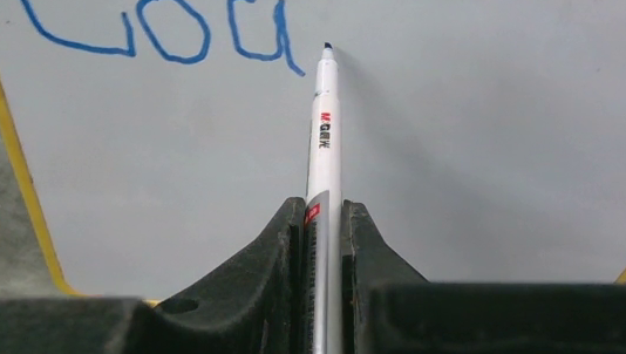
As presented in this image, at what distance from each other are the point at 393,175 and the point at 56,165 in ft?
0.52

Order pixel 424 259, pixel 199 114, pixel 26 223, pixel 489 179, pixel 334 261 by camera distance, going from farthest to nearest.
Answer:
pixel 26 223
pixel 424 259
pixel 489 179
pixel 199 114
pixel 334 261

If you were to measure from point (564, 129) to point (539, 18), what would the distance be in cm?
6.3

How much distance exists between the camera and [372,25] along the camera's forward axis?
0.20m

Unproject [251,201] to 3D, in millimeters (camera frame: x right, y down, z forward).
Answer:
(-31, 12, 263)

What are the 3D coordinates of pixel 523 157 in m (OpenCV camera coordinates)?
(0.105, -0.010, 0.247)

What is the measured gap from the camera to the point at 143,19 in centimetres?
19.8

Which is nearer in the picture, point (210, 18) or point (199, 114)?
point (210, 18)

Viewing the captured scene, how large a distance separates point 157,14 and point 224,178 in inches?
3.39

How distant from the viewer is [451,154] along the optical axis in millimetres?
244

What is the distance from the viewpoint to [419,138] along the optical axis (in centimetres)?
23.8

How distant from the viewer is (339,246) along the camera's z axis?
12.6cm

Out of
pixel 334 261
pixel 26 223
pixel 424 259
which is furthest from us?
pixel 26 223

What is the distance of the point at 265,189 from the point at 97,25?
0.346 ft

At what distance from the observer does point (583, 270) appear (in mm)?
310

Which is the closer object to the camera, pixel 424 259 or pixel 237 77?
pixel 237 77

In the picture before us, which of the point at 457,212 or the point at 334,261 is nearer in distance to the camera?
the point at 334,261

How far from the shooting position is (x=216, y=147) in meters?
0.24

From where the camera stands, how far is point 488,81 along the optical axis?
0.22 metres

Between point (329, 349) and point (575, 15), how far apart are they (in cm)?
17.1

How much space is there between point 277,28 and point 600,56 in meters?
0.14

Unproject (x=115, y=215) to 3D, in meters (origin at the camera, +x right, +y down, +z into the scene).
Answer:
(-0.100, 0.019, 0.268)

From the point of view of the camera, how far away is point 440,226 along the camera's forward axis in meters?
0.28
